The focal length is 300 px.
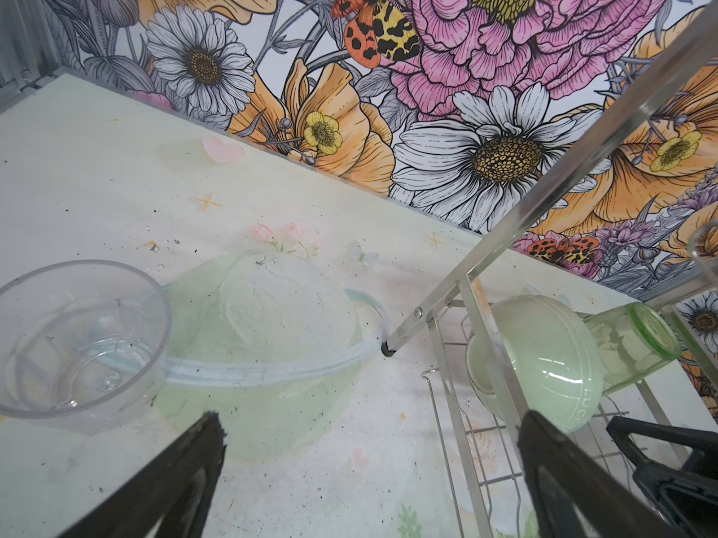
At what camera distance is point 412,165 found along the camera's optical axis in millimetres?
482

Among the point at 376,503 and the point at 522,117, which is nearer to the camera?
the point at 376,503

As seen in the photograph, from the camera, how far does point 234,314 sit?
0.30 metres

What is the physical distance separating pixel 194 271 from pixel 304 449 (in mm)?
187

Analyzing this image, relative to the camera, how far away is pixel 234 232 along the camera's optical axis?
1.142 ft

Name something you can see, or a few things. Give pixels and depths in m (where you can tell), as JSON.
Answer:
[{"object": "clear glass", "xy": [64, 340]}, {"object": "green tumbler", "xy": [633, 344], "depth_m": 0.316}]

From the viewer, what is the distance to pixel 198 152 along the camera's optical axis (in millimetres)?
391

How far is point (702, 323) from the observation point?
0.62m

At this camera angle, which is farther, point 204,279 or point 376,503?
point 204,279

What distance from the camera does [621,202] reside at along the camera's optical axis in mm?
510

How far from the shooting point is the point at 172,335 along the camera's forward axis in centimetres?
27.0

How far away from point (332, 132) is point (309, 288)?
0.24 meters

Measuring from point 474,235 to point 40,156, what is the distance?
23.55 inches

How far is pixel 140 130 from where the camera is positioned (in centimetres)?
37.3

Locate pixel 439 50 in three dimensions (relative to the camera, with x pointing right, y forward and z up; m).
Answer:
(0.101, 0.363, 0.253)

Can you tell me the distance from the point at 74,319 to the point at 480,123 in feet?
1.58

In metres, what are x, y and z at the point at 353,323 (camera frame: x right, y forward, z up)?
(-0.006, 0.344, -0.056)

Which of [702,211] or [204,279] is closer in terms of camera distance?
[204,279]
